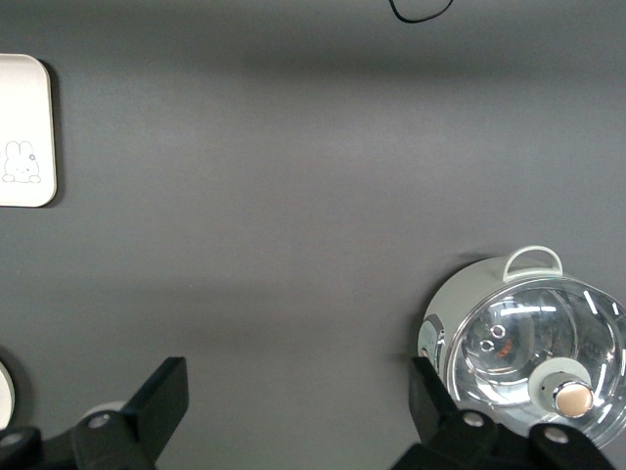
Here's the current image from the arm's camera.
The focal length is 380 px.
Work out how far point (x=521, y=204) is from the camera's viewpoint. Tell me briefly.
It's roughly 56.1 cm from the lens.
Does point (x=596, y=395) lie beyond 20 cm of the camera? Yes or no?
Yes.
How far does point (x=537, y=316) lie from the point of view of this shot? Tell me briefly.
50.6 cm from the camera.
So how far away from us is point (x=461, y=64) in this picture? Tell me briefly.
Depth: 54.0 cm.
